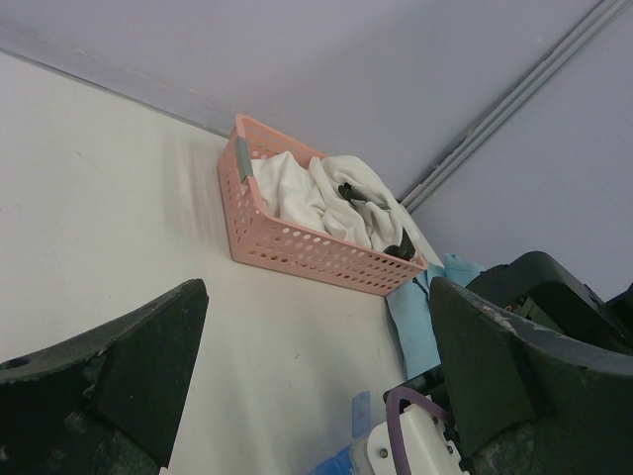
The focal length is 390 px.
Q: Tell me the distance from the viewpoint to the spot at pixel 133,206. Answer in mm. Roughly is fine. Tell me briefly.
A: It's 405 millimeters away.
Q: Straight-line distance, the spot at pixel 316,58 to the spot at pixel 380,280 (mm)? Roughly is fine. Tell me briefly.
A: It's about 370 millimeters.
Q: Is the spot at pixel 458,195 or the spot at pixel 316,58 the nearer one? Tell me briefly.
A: Pretty sure it's the spot at pixel 316,58.
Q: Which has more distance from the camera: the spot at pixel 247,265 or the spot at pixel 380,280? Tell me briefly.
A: The more distant is the spot at pixel 380,280.
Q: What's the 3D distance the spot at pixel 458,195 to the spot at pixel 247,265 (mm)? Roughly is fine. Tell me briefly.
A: Approximately 627 millimeters.
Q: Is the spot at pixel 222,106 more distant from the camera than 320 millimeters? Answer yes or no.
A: yes
